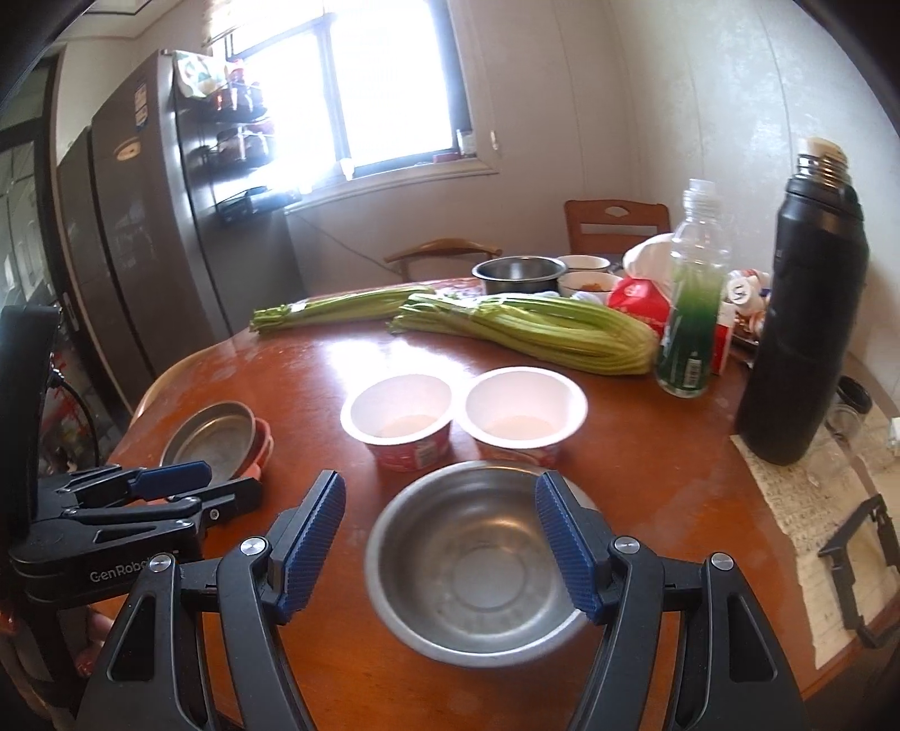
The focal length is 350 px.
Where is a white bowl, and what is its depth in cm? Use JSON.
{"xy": [520, 412], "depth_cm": 33.1}
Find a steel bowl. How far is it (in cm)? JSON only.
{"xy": [464, 580], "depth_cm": 21.0}
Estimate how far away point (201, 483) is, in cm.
17.7
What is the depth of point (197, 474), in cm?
17.6
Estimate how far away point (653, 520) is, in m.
0.22
